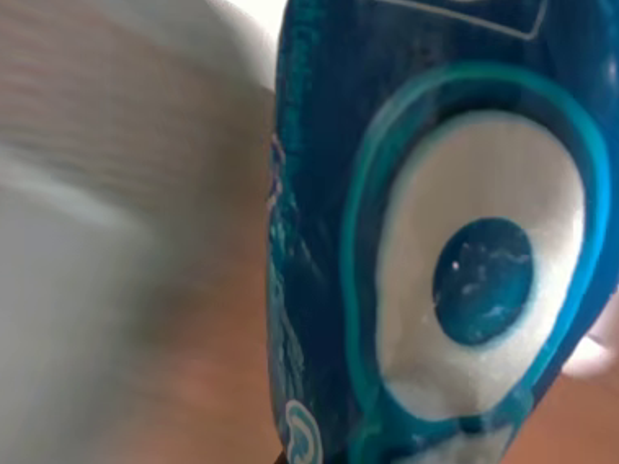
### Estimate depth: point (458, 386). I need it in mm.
61 millimetres

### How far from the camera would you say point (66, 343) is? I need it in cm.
45.5 centimetres

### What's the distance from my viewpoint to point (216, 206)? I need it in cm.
55.8 centimetres

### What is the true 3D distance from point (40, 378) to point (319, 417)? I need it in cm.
43.6 centimetres

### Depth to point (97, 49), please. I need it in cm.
57.3 centimetres

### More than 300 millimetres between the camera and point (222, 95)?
yes

